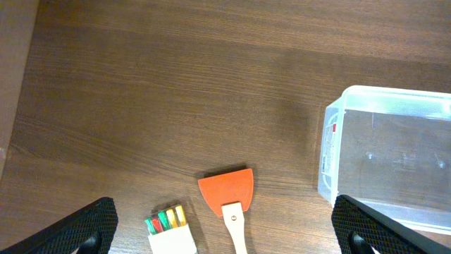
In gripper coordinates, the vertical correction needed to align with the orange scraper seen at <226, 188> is 20.2 centimeters down.
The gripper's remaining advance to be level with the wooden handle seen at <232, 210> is 22.4 centimeters.
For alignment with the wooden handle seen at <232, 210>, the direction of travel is right.
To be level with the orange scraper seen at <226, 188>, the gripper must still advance 24.7 centimeters.
